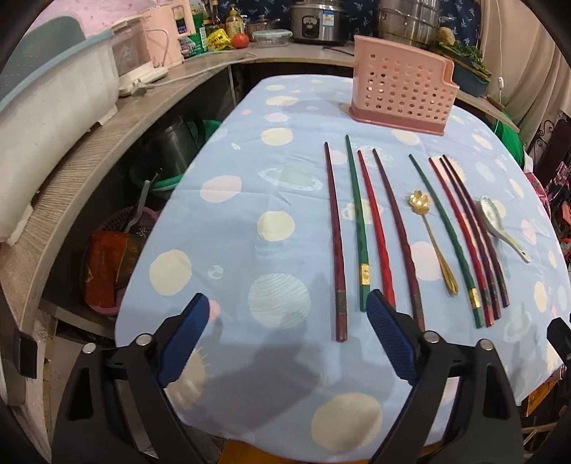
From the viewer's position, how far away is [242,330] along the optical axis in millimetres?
153

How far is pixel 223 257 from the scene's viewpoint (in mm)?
189

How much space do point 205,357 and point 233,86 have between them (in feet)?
2.631

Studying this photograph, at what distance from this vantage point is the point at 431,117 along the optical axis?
28.1 cm

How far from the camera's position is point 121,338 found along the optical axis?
0.144 m

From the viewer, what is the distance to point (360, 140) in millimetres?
285

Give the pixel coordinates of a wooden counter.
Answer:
(89, 160)

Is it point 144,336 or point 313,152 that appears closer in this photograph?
point 144,336

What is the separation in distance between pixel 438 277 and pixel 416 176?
0.138 m

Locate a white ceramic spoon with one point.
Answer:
[492,217]

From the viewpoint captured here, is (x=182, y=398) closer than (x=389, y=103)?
Yes

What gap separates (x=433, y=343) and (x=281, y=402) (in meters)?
0.115

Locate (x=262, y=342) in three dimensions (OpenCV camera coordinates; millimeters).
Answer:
(-17, 82, 147)

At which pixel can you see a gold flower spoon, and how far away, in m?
(430,235), 0.193 m

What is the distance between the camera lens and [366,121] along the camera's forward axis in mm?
314

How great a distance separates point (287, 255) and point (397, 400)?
0.507 feet

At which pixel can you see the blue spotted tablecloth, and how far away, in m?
(228, 228), 0.206 m

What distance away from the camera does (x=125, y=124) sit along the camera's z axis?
0.794ft

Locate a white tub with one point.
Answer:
(43, 114)

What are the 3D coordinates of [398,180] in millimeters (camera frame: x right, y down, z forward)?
(136, -62, 237)

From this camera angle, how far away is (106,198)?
48.6 cm

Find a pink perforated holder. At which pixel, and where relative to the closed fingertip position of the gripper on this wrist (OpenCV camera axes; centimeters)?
(401, 96), offset (18.4, -25.1, 13.6)

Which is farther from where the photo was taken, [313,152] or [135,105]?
[135,105]
